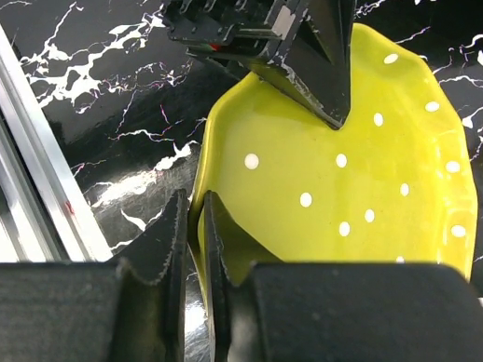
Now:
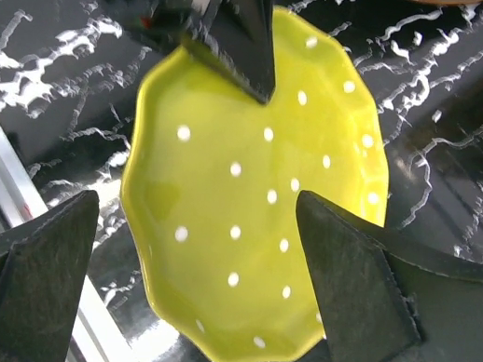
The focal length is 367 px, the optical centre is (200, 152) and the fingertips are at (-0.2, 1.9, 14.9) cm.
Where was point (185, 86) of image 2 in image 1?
[252, 109]
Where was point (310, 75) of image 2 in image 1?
[387, 94]
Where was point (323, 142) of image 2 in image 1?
[401, 169]
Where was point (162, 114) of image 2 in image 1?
[230, 141]
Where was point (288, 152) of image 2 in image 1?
[363, 180]
